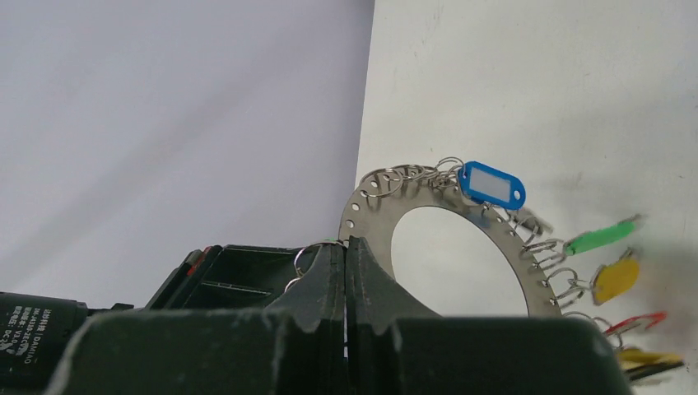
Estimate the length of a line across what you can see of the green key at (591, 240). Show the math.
Physical size: about 5.5 cm
Opposite edges: (564, 250), (637, 224)
Size in pixels = sqrt((637 - 564)^2 + (250 - 224)^2) = 77 px
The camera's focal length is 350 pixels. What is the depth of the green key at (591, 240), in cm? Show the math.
Depth = focal length * physical size / size in pixels = 350 * 5.5 / 77 = 25.0 cm
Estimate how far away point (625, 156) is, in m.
0.250
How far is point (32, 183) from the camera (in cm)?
63.4
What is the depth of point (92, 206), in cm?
66.8
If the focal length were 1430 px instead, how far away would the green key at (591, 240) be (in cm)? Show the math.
Depth = focal length * physical size / size in pixels = 1430 * 5.5 / 77 = 102.1 cm
